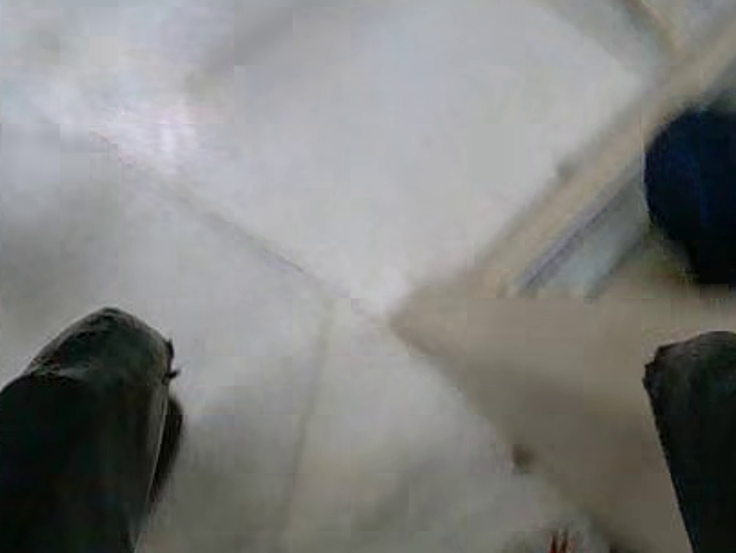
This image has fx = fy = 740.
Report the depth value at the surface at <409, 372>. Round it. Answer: 25 in.
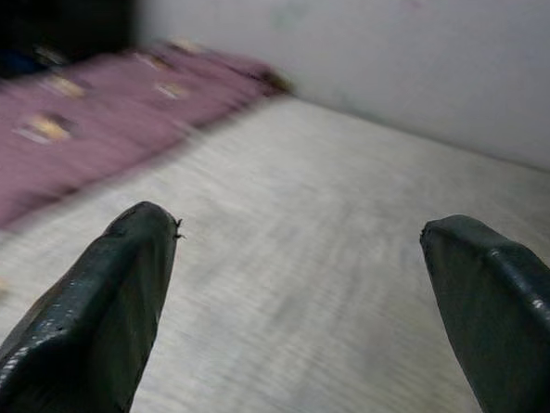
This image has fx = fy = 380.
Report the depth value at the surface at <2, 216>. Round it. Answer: 25 in.
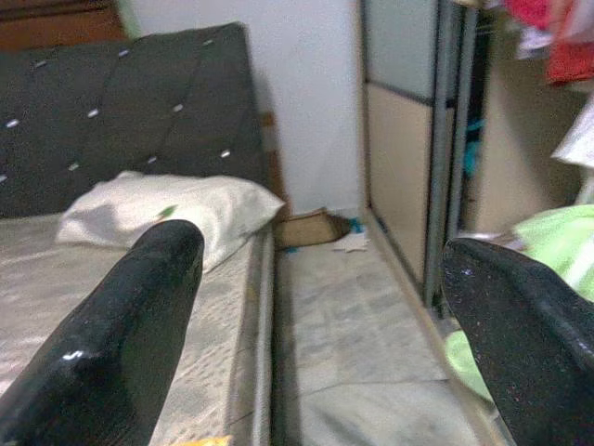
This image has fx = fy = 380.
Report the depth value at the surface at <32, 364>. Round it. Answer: 2 in.
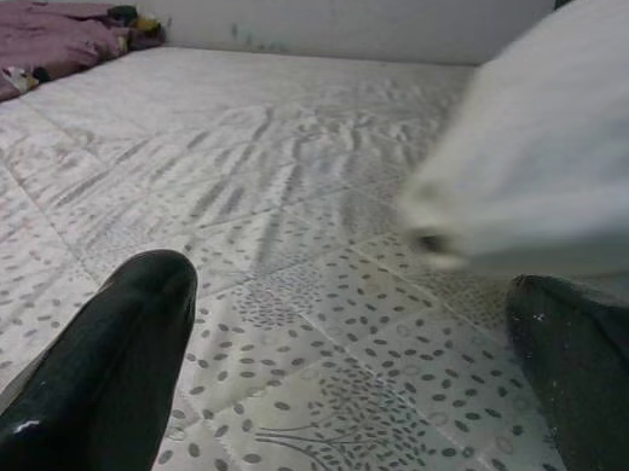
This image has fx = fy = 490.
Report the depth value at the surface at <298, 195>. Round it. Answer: 21 in.
